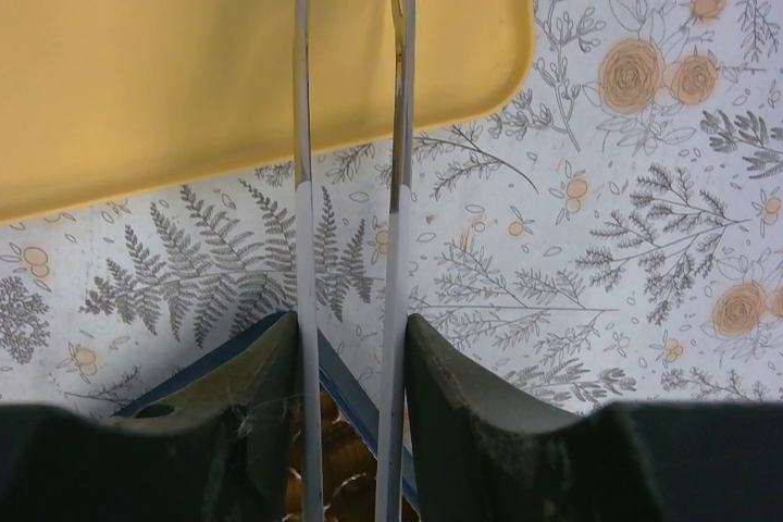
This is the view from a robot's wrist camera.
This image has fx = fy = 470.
**Question:** Report the distance the yellow tray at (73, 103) lies ahead of the fingertips along the gripper's heading.
A. 17.2 cm
B. 8.1 cm
C. 24.9 cm
D. 11.8 cm
**Answer:** D

**Question:** distance left right from fingers to the yellow tray?
A. left by 13.2 cm
B. right by 13.2 cm
**Answer:** A

